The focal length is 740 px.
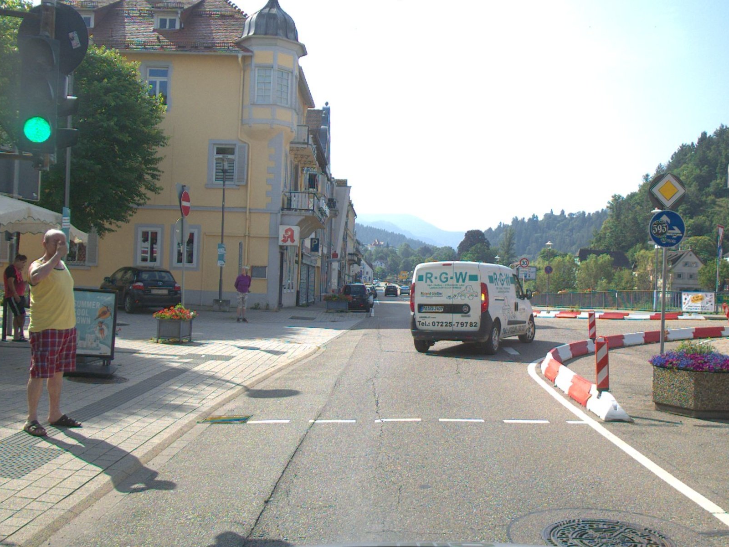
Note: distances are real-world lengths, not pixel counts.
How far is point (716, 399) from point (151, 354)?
9.31 metres

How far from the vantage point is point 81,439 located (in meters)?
6.69

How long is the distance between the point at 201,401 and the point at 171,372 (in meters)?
2.34

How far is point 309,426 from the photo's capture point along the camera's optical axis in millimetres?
7741

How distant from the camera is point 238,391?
10043 millimetres

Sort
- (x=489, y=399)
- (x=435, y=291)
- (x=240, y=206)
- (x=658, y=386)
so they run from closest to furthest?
1. (x=658, y=386)
2. (x=489, y=399)
3. (x=435, y=291)
4. (x=240, y=206)

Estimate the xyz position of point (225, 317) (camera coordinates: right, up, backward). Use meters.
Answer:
(-4.71, -1.44, -25.19)

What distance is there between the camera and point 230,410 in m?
8.69

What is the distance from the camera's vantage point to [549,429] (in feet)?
25.2

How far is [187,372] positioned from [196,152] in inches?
868

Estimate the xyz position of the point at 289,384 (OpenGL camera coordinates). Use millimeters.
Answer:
(-1096, -1541, -10780)

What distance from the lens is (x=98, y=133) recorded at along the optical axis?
83.6 ft

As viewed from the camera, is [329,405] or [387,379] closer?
[329,405]

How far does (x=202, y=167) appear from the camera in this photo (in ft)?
105

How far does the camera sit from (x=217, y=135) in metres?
31.9

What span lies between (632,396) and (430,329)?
569 cm

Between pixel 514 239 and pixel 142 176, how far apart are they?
80.6 feet

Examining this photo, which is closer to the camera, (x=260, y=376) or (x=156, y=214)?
(x=260, y=376)

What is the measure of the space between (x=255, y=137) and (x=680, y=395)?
25462mm

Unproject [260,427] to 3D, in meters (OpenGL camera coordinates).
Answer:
(-1.07, -1.51, -7.65)

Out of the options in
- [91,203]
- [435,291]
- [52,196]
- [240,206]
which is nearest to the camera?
[435,291]

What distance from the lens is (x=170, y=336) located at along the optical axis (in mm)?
16146

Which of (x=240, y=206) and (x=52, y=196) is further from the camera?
(x=240, y=206)
